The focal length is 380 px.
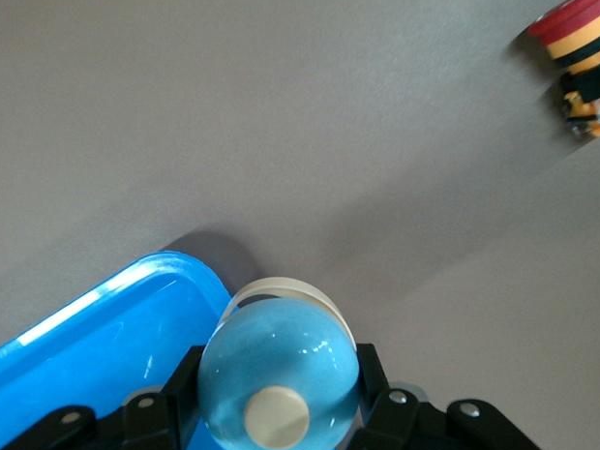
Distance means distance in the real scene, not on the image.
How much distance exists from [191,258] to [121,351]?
10.1cm

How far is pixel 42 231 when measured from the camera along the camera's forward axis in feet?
0.836

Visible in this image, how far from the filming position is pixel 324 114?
0.235 metres

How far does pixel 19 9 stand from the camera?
0.234m

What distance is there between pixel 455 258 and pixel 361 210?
0.230ft

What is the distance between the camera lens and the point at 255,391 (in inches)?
4.45

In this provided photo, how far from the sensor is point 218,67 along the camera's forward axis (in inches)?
9.19

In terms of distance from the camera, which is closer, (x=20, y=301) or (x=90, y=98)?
(x=90, y=98)

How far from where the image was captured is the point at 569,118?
0.723 ft

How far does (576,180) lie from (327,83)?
0.169 m

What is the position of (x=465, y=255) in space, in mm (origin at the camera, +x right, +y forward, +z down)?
(108, 244, 20)

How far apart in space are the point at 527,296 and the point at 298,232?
0.159 metres

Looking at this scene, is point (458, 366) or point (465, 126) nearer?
point (465, 126)

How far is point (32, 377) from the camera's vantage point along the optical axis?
26.6 cm

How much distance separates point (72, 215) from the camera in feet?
0.827

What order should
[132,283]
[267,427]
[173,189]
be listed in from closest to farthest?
1. [267,427]
2. [132,283]
3. [173,189]

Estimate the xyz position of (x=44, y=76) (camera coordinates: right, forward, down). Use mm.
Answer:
(-163, 239, -95)

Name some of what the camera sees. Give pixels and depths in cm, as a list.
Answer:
- blue bell (278, 381): 11.3 cm
